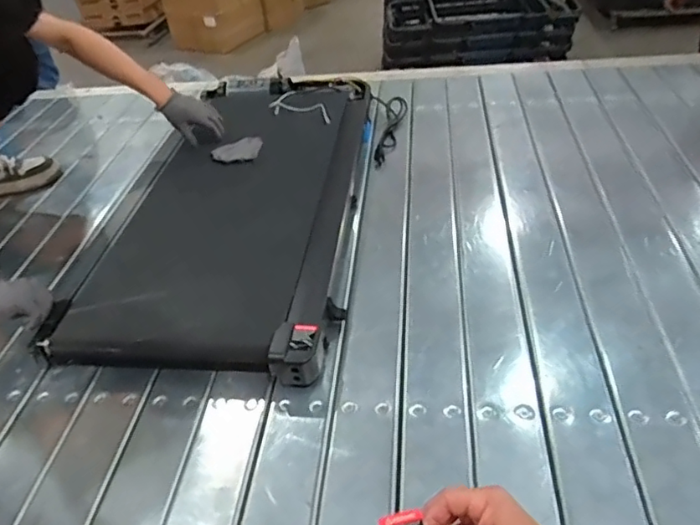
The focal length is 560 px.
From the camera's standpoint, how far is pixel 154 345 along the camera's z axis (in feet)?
3.016

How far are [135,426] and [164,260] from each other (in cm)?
34.4

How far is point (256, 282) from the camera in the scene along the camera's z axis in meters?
1.046

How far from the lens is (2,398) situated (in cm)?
91.2

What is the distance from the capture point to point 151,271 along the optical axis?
3.471 feet

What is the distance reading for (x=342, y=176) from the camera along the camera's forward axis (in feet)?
4.069

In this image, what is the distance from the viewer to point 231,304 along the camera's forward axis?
3.374 ft

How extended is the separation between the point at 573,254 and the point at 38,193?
4.379 ft

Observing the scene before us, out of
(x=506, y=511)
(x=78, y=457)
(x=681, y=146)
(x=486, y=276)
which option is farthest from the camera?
(x=681, y=146)

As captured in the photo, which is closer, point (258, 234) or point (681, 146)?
point (258, 234)

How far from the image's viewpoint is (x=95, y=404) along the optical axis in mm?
885

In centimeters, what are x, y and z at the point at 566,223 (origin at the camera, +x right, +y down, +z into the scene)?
(44.9, -7.9, 118.6)

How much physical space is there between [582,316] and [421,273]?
289 millimetres

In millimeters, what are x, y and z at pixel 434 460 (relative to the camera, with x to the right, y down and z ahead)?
(117, 274, 757)

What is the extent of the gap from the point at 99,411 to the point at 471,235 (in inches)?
29.66

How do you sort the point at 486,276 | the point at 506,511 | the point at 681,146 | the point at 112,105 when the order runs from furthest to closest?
the point at 112,105 > the point at 681,146 > the point at 486,276 > the point at 506,511

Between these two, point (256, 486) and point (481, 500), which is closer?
point (481, 500)

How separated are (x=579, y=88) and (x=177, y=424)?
151.2cm

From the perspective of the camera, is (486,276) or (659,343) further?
(486,276)

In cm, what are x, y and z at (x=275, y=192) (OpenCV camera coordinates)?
(-15.3, -14.0, 114.4)

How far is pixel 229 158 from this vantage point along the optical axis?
53.16 inches

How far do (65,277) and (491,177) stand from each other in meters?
0.971

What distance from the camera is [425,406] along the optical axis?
0.826m
